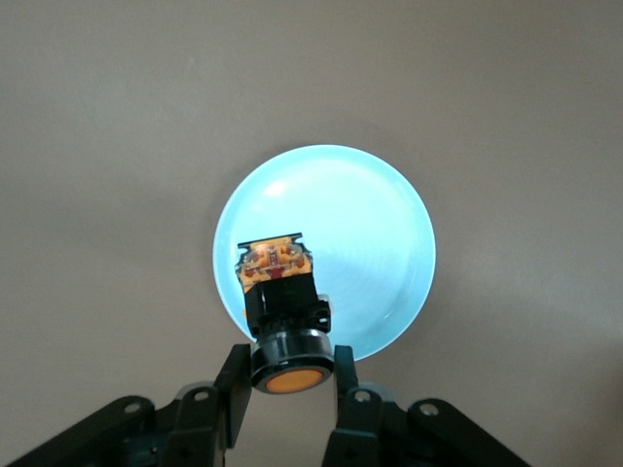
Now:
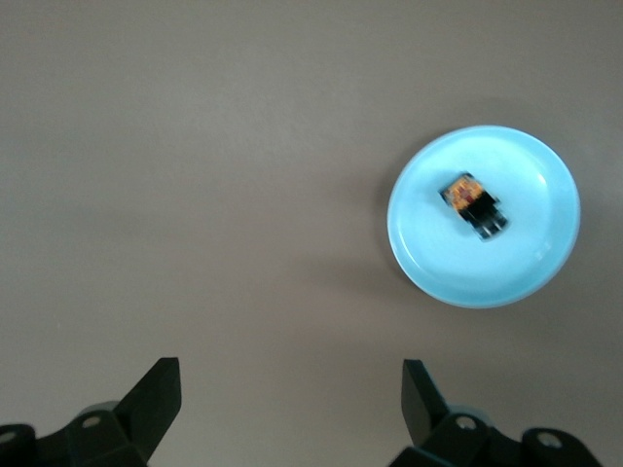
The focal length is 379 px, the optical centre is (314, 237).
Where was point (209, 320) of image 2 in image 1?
out of view
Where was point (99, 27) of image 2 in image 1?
out of view
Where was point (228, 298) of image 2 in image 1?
out of view
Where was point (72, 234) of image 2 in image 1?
out of view
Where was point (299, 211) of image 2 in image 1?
[108, 192]
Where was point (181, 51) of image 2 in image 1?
out of view
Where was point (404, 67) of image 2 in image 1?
[283, 56]
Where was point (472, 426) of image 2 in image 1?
on the gripper
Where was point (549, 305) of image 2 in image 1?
[385, 380]
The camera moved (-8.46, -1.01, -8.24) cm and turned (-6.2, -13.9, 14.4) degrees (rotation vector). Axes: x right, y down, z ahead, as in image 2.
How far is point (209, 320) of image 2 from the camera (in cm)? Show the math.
Same point in image 1: out of view, so can't triangulate
Estimated depth: about 47.0 cm
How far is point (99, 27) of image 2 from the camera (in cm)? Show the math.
Same point in image 1: out of view, so can't triangulate
Estimated depth: about 41.4 cm
